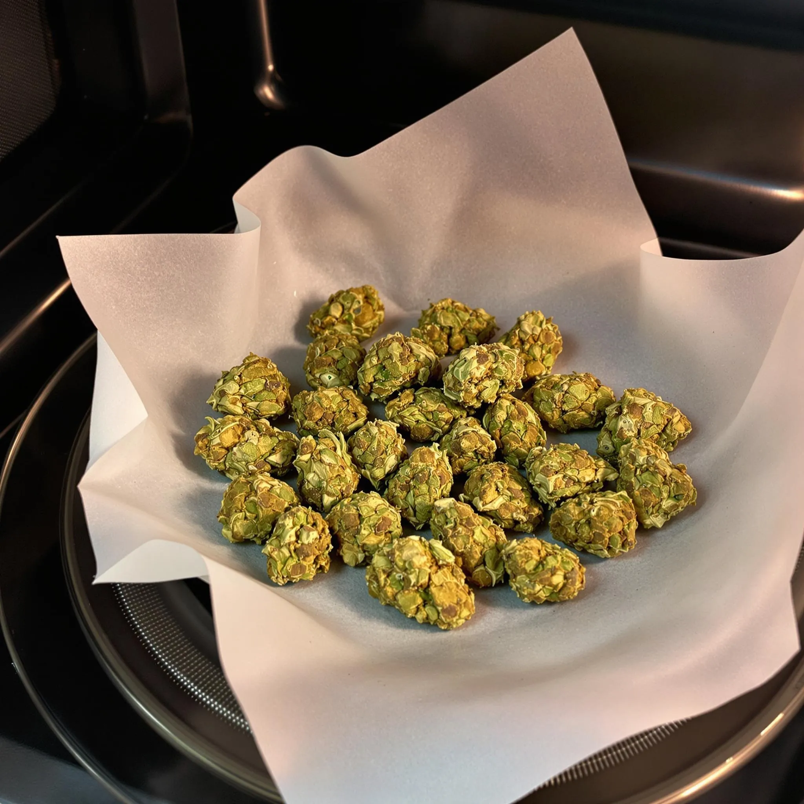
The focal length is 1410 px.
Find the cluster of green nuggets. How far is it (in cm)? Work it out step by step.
Location: (432, 470)
Edge pixels: (195, 442), (690, 478)
Span in pixels = sqrt((690 - 195)^2 + (478 - 442)^2) = 496 px
Physical span: about 17.0 cm
Depth = focal length * physical span / span in pixels = 1410 * 17.0 / 496 = 48.3 cm
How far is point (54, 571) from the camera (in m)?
0.465
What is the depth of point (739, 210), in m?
0.589
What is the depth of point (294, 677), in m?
0.415
